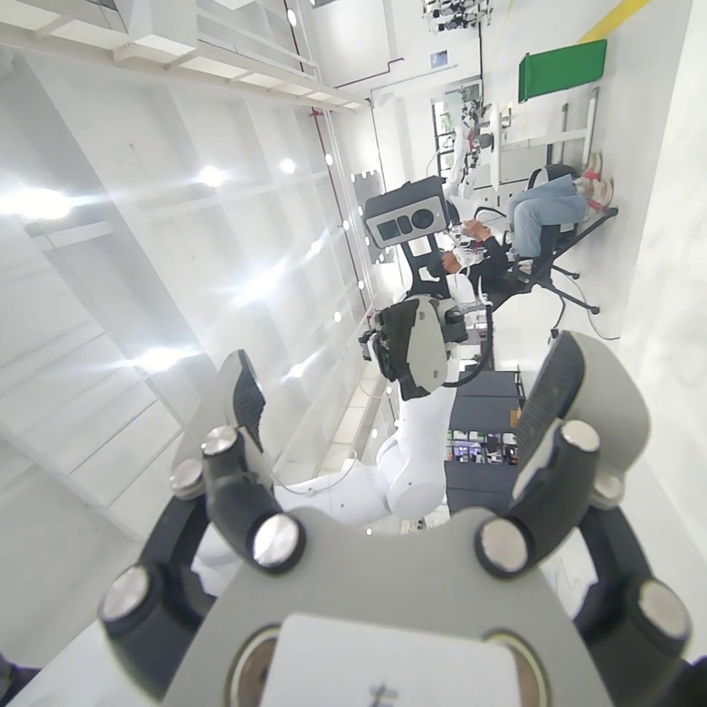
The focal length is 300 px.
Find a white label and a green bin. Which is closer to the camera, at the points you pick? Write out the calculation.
White label: pixel (327, 661), depth ≈ 4.5 cm
Green bin: pixel (576, 65), depth ≈ 179.7 cm
Depths: 4.5 < 179.7
Answer: white label
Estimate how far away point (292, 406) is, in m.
4.703
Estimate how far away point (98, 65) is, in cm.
282.3
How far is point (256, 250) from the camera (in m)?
4.207
